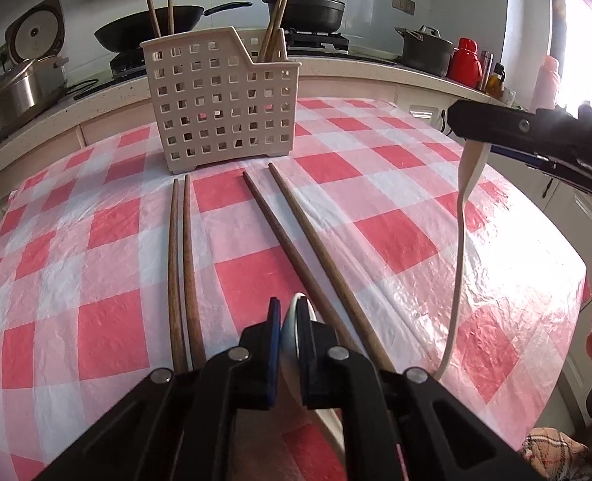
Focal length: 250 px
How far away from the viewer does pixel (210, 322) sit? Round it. 0.14 metres
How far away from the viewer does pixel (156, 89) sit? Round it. 0.17 metres
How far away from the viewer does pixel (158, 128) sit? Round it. 0.20 metres
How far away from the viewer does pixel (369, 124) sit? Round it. 0.38 metres
